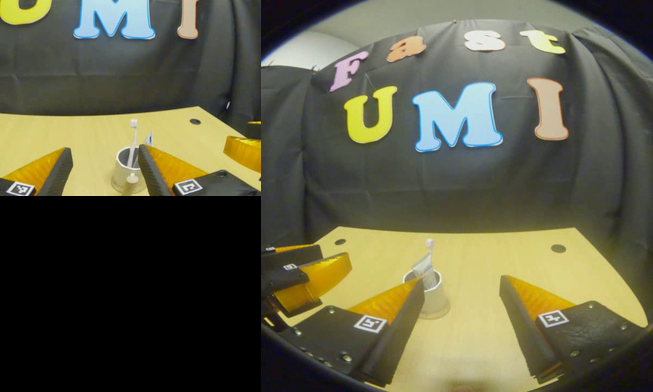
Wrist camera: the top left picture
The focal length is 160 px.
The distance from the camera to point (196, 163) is 0.38 m.
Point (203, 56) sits 0.64 m from the camera.
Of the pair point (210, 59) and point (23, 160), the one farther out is point (210, 59).
